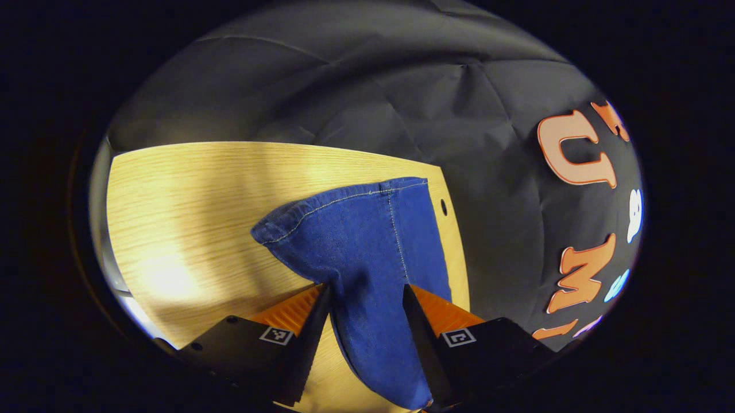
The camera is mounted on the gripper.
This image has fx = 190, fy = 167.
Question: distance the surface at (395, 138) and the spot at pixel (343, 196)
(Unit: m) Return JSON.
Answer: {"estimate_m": 0.627}

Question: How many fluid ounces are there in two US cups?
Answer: There are 16 US fluid ounces in two US cups.

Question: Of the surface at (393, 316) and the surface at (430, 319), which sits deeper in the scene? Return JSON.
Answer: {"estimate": "surface at (393, 316)"}

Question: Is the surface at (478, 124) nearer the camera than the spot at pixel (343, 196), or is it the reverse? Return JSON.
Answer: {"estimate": "spot at pixel (343, 196)"}

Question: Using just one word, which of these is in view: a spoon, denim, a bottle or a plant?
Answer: Denim

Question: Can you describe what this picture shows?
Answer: A gripper with two orange and black fingers is reaching over a piece of blue denim on a light wooden table, with a black sheet and orange letters in the background.

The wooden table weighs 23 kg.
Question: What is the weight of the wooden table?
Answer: 23 kg

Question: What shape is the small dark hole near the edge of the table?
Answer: The small dark hole is oval.

